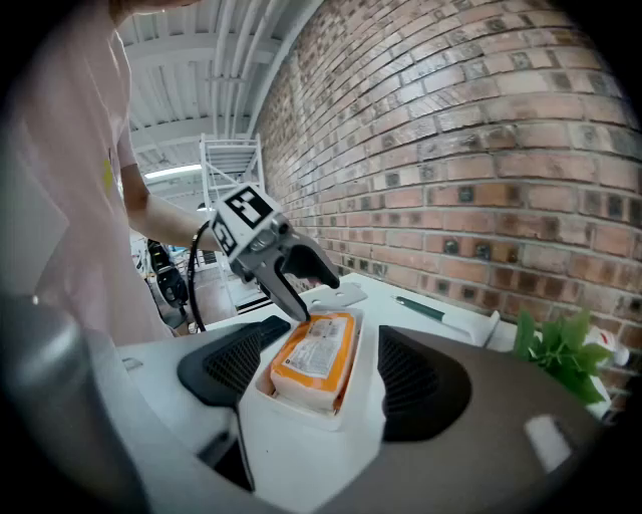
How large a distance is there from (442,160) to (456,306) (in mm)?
374

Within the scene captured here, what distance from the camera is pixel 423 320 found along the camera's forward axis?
0.296 m

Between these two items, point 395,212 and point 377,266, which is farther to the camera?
point 377,266

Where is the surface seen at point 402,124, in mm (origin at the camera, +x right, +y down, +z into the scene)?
(227, -355, 314)

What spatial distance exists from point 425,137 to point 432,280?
38.2cm

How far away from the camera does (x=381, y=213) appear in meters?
0.464

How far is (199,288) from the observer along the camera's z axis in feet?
7.389

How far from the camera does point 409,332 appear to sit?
0.068m

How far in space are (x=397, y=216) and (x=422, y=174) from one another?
13.9 centimetres

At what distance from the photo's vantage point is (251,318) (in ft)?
1.264

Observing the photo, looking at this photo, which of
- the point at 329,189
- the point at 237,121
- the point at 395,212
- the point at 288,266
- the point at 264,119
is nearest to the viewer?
the point at 288,266

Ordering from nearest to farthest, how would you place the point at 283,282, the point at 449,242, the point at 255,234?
the point at 255,234 → the point at 283,282 → the point at 449,242

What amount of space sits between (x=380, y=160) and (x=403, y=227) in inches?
8.73

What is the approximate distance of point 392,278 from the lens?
48.3 cm

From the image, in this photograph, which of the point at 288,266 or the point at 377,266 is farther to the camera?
the point at 377,266

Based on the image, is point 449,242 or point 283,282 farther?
point 449,242

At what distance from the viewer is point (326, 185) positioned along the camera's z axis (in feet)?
2.184

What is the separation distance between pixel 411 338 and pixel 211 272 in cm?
381.0

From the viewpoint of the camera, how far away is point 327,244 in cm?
77.4

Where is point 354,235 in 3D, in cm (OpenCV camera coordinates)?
(13.5, -7.1, 59.5)

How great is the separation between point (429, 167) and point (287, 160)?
3.045ft

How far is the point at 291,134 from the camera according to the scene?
0.821 metres

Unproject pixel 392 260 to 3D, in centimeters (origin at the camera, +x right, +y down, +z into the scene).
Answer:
(23.6, 2.4, 46.9)
